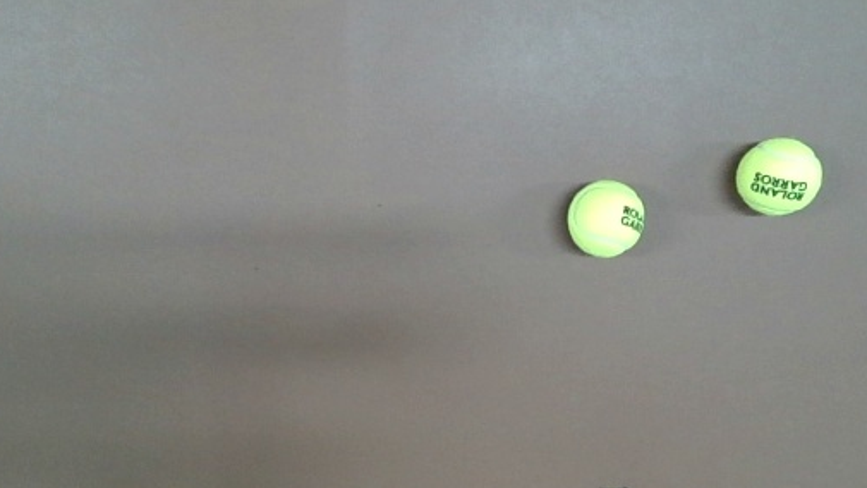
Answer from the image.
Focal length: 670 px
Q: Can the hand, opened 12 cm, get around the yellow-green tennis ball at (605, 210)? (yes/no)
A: Yes.
